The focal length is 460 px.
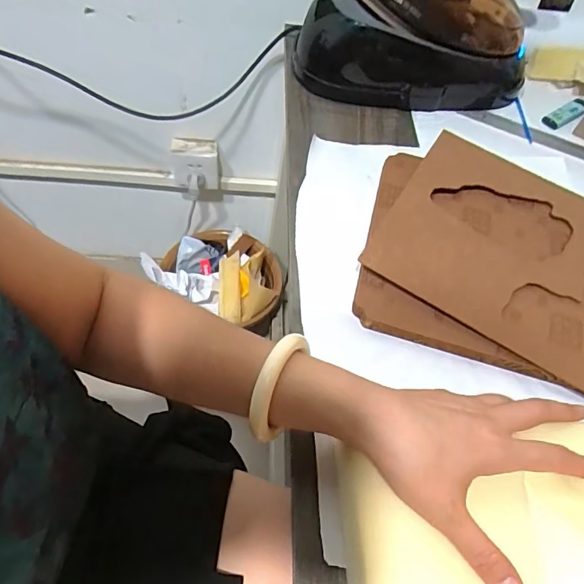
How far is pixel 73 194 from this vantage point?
3.361 ft

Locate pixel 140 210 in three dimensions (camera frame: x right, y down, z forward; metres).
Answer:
(-0.350, -0.186, 1.035)

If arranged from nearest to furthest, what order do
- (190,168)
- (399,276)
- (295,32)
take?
1. (399,276)
2. (295,32)
3. (190,168)

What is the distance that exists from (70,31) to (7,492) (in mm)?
709

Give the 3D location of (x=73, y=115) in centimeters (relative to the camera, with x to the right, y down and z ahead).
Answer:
(-39.0, -31.3, 80.0)

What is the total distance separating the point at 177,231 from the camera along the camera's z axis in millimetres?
1050

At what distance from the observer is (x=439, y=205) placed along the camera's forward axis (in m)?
0.49

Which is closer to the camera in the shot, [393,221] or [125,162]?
[393,221]

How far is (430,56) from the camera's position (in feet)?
1.90

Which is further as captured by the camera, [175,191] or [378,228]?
[175,191]

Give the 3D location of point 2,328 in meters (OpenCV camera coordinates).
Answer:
(-0.150, 0.019, 0.228)

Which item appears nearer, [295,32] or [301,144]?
[301,144]

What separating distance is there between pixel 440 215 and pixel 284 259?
620 millimetres

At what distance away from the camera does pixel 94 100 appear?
0.77 meters

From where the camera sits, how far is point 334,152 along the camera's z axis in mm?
546

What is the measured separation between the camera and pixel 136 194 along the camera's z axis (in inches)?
39.76

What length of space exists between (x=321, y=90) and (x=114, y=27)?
33.1cm

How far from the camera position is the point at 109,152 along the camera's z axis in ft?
2.86

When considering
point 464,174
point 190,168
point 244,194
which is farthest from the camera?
point 244,194

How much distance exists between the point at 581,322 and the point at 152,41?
672 millimetres

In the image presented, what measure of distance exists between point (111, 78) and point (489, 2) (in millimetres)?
558

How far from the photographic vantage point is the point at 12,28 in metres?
0.71

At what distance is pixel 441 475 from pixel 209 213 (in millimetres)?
836
